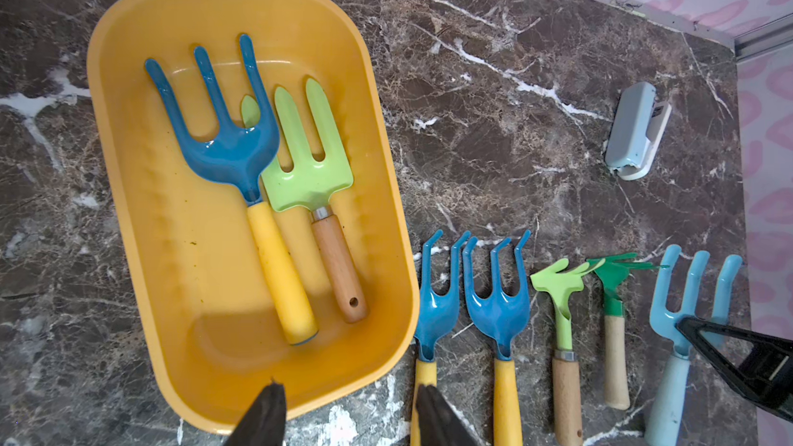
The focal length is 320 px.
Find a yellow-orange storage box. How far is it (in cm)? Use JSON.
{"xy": [180, 258], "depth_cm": 22.8}
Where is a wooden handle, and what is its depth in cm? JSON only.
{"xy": [308, 173], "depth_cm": 25.7}
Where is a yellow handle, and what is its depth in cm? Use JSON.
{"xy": [282, 274], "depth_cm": 23.5}
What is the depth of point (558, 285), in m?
0.34
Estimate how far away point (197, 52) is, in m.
0.22
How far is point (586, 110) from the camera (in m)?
0.38
